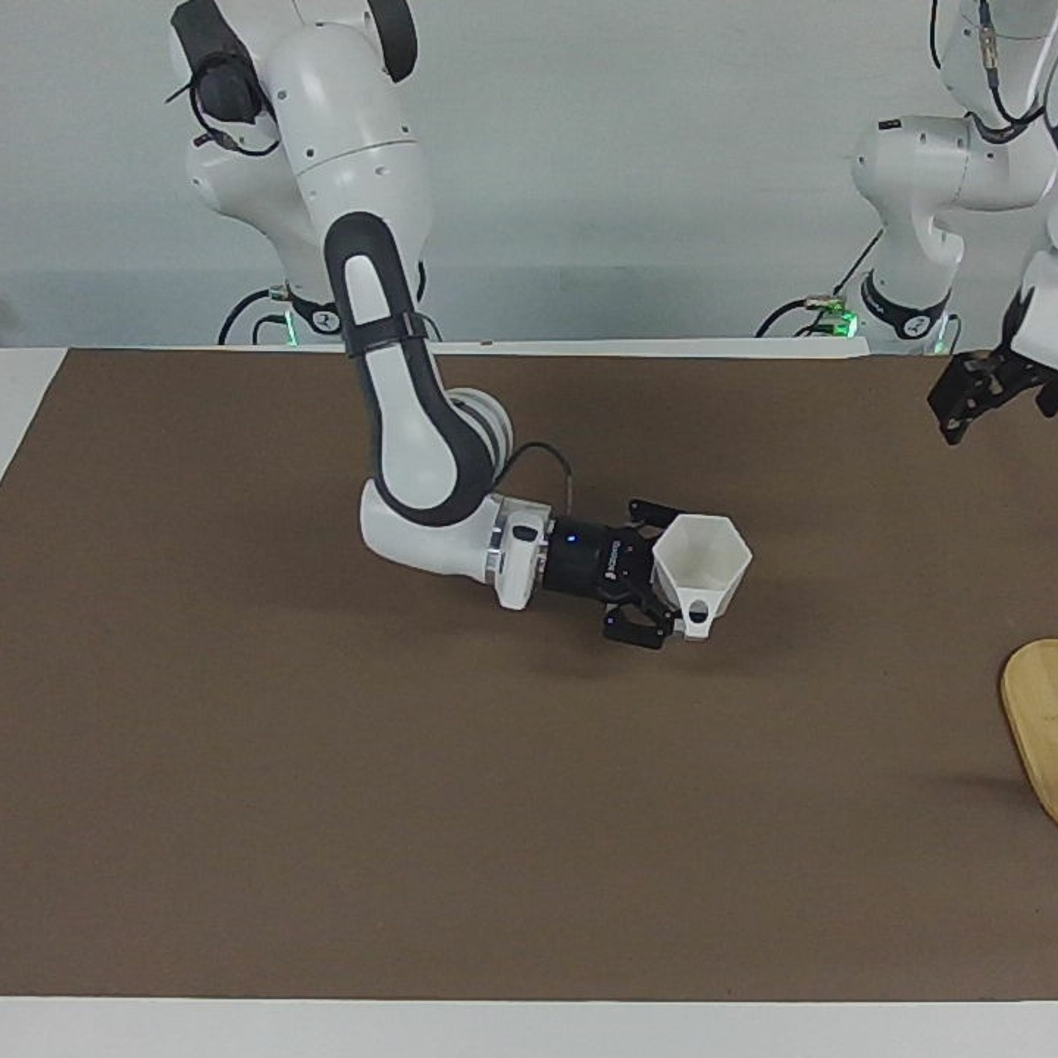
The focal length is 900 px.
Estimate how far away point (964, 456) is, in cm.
113.9
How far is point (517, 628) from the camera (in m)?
0.992
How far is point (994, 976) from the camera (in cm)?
79.2
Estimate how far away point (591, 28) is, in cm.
149.5
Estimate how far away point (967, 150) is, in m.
1.101
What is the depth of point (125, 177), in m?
1.684
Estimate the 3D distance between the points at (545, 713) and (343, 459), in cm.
43.3
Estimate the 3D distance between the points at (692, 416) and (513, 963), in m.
0.683
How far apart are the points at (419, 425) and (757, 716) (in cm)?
46.5
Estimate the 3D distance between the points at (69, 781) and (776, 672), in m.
0.718
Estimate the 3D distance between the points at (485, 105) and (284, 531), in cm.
94.1
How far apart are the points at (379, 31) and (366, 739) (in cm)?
66.8
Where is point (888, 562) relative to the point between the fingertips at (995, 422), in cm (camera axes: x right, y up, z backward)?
-0.5, -12.9, -27.9
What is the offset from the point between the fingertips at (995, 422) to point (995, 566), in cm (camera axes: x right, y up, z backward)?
11.8, -13.4, -27.6
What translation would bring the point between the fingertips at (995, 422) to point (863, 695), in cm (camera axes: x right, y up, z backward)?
-6.1, -26.7, -18.3
